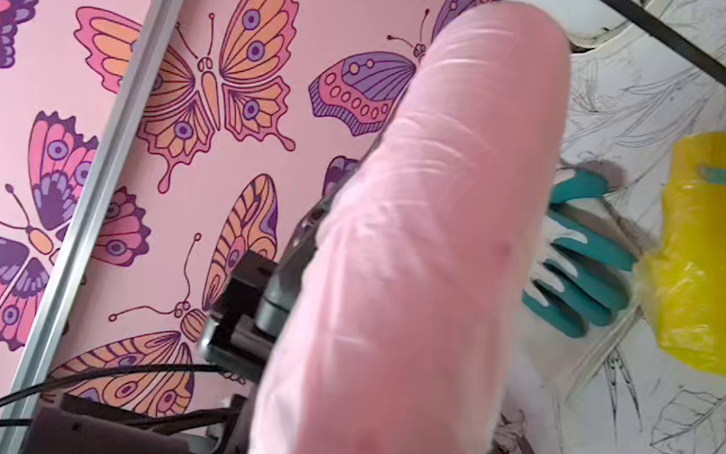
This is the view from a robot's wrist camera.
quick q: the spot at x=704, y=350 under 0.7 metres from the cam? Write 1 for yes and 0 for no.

1

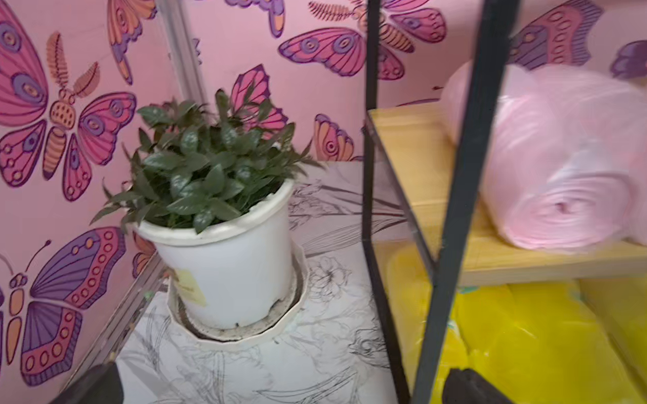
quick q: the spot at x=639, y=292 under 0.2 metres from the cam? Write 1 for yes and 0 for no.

0

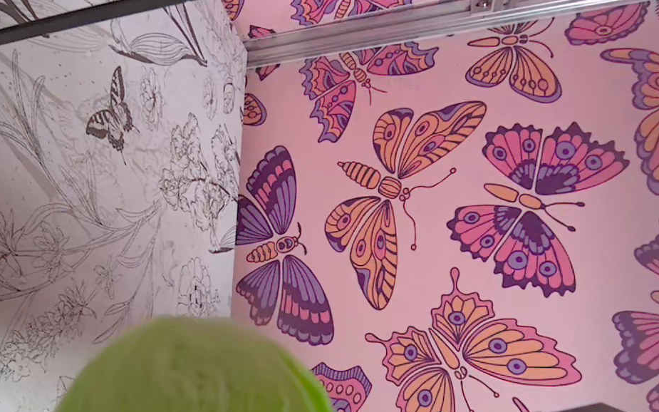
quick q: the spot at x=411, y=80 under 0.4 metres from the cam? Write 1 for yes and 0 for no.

0

